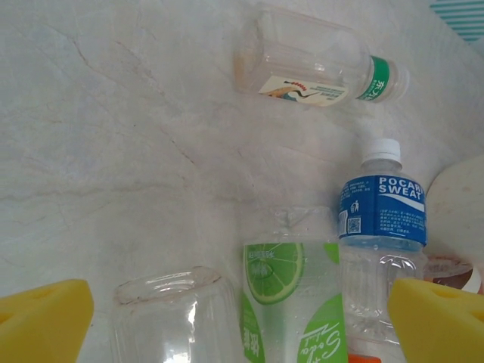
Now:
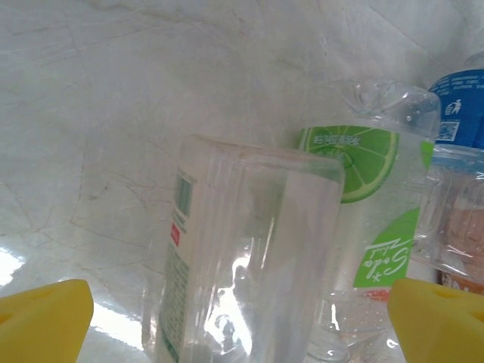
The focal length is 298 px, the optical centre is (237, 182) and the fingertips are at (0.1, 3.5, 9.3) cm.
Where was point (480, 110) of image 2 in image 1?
[371, 207]
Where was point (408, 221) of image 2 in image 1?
[331, 308]
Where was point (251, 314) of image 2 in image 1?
out of view
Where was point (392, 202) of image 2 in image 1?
[312, 295]
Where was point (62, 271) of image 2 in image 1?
out of view
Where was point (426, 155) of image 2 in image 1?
[331, 252]
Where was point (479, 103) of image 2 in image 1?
[369, 201]
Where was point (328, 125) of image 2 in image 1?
[255, 243]
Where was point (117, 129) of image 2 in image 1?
[98, 276]
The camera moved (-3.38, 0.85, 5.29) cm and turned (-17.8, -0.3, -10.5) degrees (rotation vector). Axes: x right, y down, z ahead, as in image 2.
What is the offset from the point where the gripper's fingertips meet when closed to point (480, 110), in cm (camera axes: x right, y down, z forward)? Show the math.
Same point in image 1: (371, 207)
Lens distortion: small
With the camera's turn undone = (371, 207) rotated by (17.8, 0.3, 10.5) degrees = (376, 139)
Shift in x = 376 - 480 = -104 px
Pixels from centre = 376 - 237 = 139 px
Depth = (focal length × move right - pixels from centre × move ahead) / shift = (298 × (-3.38) - 139 × 5.29) / (-104) = (-1007.24 - 735.31) / (-104) = -1742.55 / (-104) = 16.8 cm
Right of the camera ≈ 13.9 cm
Down from the camera ≈ -4.1 cm
Offset = (right, down, depth) - fingertips = (13.9, -4.1, 16.8) - (0.1, 3.5, 9.3) = (13.8, -7.6, 7.5) cm
If I closed now, would that point be between the fingertips? no
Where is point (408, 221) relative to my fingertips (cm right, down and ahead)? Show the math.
Same point in image 1: (331, 308)
Lens distortion: small
With the camera's turn undone = (331, 308) rotated by (17.8, 0.3, 10.5) degrees = (310, 223)
Shift in x = 310 - 408 = -98 px
Pixels from centre = 310 - 237 = 73 px
Depth = (focal length × move right - pixels from centre × move ahead) / shift = (298 × (-3.38) - 73 × 5.29) / (-98) = (-1007.24 - 386.17) / (-98) = -1393.41 / (-98) = 14.2 cm
Right of the camera = (x - centre x) × depth / focal length = (408 - 237) × 14.2 / 298 = 8.1 cm
Down from the camera = (y - centre y) × depth / focal length = (221 - 182) × 14.2 / 298 = 1.9 cm
Offset = (right, down, depth) - fingertips = (8.1, 1.9, 14.2) - (0.1, 3.5, 9.3) = (8.0, -1.6, 4.9) cm
If I closed now, would that point be between the fingertips? no
